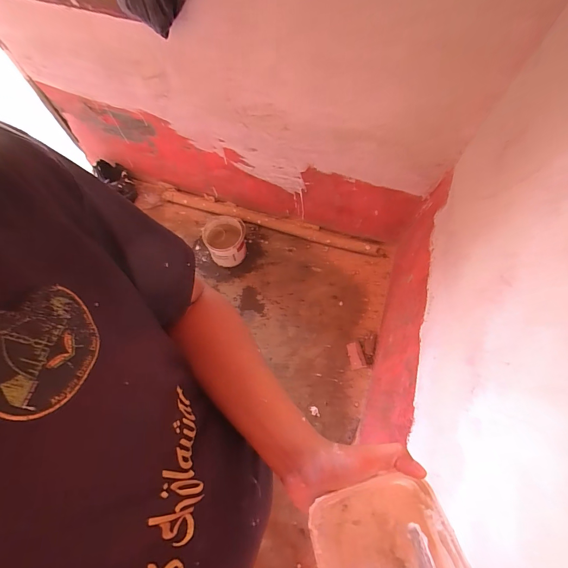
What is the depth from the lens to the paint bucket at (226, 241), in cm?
158.7
